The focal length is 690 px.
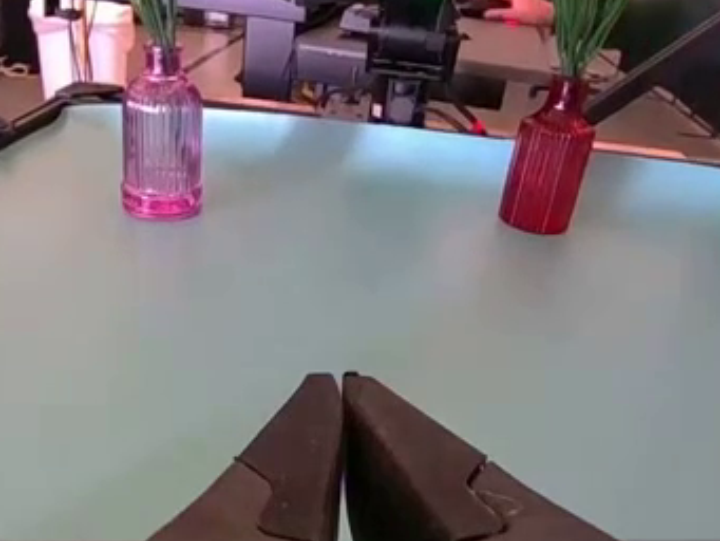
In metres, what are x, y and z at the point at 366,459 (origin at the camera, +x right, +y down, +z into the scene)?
(0.001, 0.024, 0.086)

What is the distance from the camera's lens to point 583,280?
0.519 metres

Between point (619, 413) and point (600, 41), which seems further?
point (600, 41)

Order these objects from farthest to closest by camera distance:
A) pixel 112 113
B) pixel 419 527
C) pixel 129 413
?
1. pixel 112 113
2. pixel 129 413
3. pixel 419 527

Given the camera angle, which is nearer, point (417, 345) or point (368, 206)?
point (417, 345)

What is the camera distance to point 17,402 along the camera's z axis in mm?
314

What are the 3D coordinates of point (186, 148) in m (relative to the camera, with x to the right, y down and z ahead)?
(-0.132, -0.093, 0.512)

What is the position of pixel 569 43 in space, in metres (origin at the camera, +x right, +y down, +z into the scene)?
(0.156, -0.171, 0.539)

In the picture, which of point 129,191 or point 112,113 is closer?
point 129,191

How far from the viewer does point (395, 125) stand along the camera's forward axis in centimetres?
73.1

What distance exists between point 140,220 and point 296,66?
56.9cm

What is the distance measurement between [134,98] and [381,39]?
277mm

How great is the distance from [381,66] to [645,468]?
0.477m

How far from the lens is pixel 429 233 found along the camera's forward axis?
0.557 meters

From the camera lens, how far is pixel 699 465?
0.351 m

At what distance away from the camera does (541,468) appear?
332 millimetres

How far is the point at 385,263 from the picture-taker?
50.1 cm

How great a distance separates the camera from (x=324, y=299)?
0.443 metres

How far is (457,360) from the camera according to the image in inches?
15.85

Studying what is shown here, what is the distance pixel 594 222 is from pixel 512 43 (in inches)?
21.23

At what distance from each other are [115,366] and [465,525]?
1.056ft

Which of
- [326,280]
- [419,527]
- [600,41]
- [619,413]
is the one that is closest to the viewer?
[419,527]

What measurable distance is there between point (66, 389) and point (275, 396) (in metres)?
0.106
